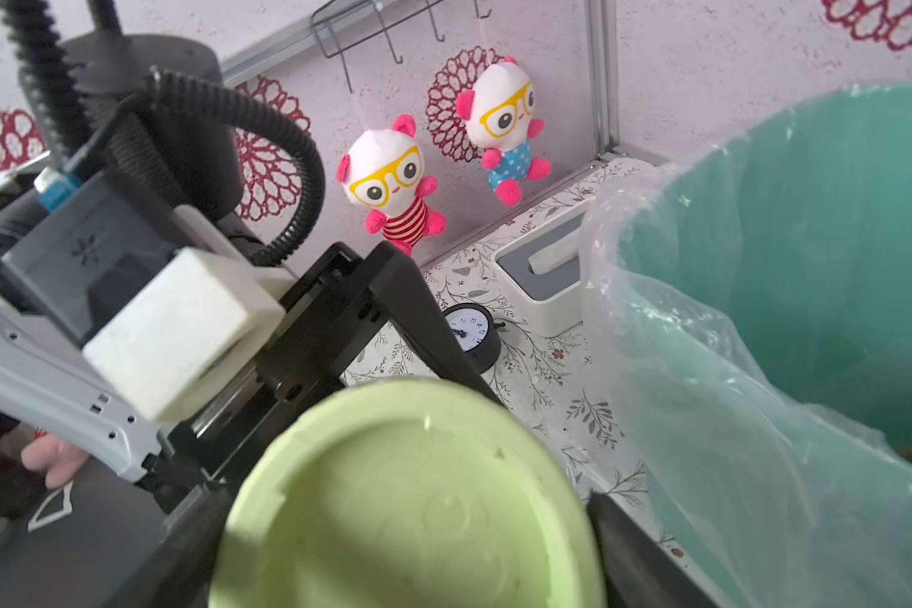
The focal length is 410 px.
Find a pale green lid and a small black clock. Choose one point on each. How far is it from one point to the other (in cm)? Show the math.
Pale green lid: at (408, 543), depth ≈ 8.0 cm
Small black clock: at (473, 325), depth ≈ 53.1 cm
Offset in the image plane ≈ 8.3 cm
Depth offset = 53.1 - 8.0 = 45.1 cm
Distance = sqrt(offset in the image plane^2 + depth offset^2) = sqrt(8.3^2 + 45.1^2) = 45.9 cm
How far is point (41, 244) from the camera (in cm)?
8.4
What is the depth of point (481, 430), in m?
0.074
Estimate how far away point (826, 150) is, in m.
0.248
